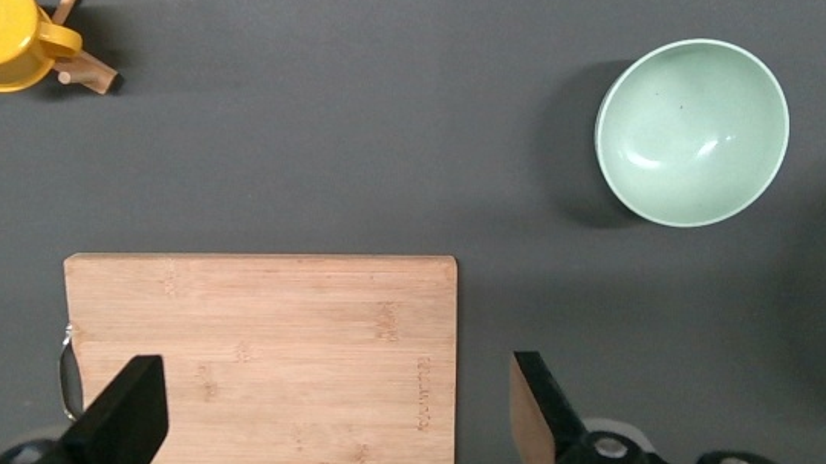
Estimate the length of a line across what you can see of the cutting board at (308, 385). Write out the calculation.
Actual size: about 32.4 cm
Opposite edges: (83, 383), (455, 387)
Apparent size = sqrt((455 - 83)^2 + (387 - 383)^2) = 372 px
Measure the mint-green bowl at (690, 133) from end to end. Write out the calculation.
Actual size: about 13.1 cm
Opposite edges: (653, 53), (733, 213)
Apparent size = sqrt((733 - 653)^2 + (213 - 53)^2) = 179 px
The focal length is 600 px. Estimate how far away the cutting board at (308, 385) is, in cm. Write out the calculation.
Distance from the camera = focal length * actual size / apparent size = 600 * 32.4 / 372 = 52.3 cm
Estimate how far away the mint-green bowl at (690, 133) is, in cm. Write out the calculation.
Distance from the camera = focal length * actual size / apparent size = 600 * 13.1 / 179 = 43.9 cm
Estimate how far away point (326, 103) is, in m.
0.48
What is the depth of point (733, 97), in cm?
43.6
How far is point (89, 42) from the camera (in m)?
0.48
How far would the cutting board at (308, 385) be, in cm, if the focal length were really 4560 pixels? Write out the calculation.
Distance from the camera = focal length * actual size / apparent size = 4560 * 32.4 / 372 = 397.2 cm
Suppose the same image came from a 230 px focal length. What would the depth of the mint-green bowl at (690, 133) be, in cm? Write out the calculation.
Distance from the camera = focal length * actual size / apparent size = 230 * 13.1 / 179 = 16.8 cm
